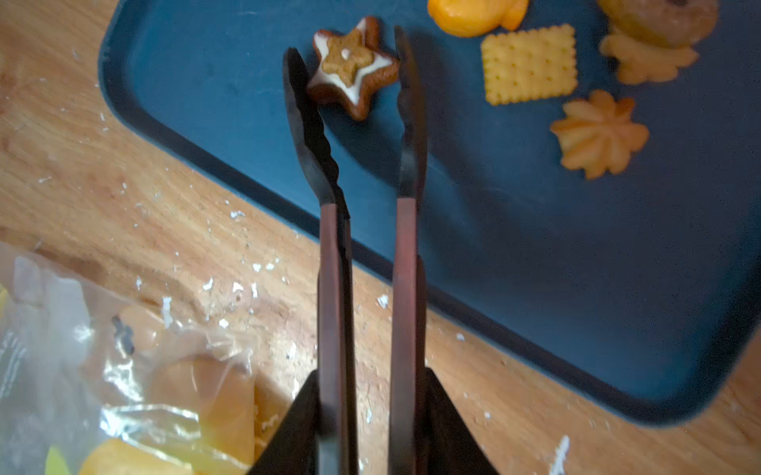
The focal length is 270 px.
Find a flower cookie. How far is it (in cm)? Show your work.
Position in the image: (599, 133)
Edges: (583, 99), (616, 174)
Size in the image = √((616 − 583)² + (174 − 99)²) = 82 px
Physical size ≈ 4.2 cm
Distance = focal length × physical size ÷ size in the image = 270 × 4.2 ÷ 82 = 13.8 cm
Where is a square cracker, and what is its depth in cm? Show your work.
Position in the image: (530, 64)
Edges: (484, 71), (575, 58)
Size in the image = √((575 − 484)² + (71 − 58)²) = 92 px
Physical size ≈ 4.9 cm
Distance = focal length × physical size ÷ size in the image = 270 × 4.9 ÷ 92 = 14.4 cm
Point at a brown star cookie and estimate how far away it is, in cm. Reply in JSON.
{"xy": [349, 68], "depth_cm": 13.8}
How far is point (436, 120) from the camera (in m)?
0.15
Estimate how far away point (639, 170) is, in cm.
15.1
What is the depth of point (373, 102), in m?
0.15
